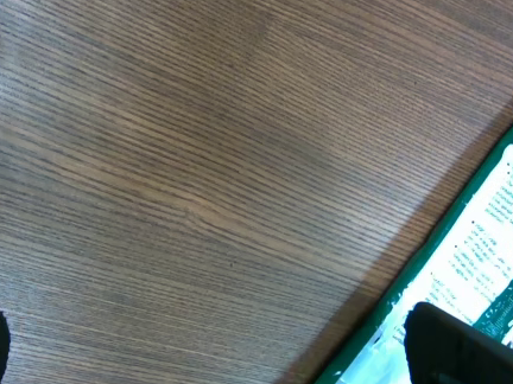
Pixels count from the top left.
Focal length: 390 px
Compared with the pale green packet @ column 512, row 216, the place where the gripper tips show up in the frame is lower.
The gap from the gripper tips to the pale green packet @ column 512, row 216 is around 19.3 centimetres.
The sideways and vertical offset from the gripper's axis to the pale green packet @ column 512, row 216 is 16.0 centimetres right and 2.9 centimetres down.
